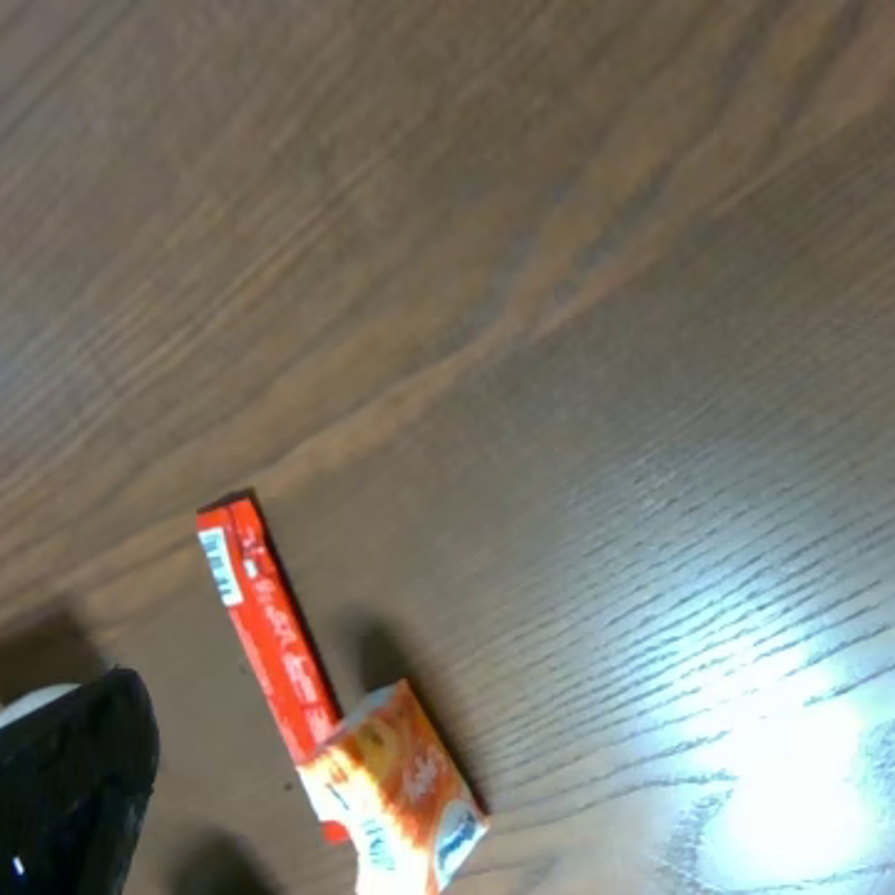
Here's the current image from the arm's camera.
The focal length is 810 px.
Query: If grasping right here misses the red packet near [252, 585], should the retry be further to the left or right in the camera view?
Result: left
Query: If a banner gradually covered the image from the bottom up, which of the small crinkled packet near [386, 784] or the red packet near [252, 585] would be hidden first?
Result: the small crinkled packet
